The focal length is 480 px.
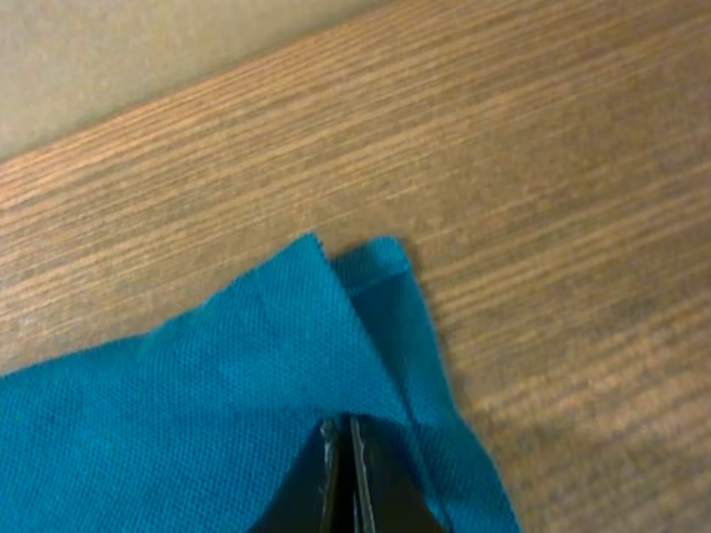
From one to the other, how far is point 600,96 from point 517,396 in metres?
0.092

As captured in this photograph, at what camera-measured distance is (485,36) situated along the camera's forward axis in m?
0.154

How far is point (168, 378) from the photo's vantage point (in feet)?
0.365

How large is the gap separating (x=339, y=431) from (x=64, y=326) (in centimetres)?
8.0

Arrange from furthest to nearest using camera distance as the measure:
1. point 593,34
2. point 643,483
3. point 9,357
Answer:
point 593,34, point 9,357, point 643,483

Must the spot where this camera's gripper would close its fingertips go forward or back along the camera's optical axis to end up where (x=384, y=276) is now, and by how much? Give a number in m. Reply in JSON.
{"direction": "forward", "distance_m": 0.022}

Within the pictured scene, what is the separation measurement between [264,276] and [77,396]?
0.171ft

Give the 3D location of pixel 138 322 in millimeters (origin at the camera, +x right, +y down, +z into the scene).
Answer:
(-55, 14, 121)

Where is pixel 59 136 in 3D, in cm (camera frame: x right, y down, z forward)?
(-9.7, -4.3, 15.7)

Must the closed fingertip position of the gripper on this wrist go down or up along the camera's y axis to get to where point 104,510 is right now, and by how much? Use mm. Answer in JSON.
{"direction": "down", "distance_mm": 18}

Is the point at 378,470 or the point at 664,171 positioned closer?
the point at 378,470

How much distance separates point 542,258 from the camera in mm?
114

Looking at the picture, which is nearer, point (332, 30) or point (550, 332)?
point (550, 332)

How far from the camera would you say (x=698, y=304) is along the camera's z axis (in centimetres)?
10.5

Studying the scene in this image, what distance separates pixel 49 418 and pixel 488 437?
10.0 cm

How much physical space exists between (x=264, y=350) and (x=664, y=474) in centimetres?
8.4

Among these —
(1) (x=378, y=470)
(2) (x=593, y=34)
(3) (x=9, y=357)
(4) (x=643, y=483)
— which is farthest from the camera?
(2) (x=593, y=34)

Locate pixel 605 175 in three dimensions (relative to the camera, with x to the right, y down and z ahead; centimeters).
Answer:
(6.5, -2.4, 12.4)

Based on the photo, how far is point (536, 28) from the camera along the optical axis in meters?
0.154

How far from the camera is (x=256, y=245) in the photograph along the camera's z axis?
0.417ft

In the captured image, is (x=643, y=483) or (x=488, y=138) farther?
(x=488, y=138)

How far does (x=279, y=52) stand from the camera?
16.1cm

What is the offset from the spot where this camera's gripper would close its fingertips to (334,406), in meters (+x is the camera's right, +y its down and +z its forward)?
(-0.005, -0.004, 0.010)

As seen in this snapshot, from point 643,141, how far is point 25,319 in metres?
0.171

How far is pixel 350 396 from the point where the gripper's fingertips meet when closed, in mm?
11

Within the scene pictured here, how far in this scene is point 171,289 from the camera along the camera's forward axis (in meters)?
0.124

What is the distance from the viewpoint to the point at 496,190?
0.125 metres
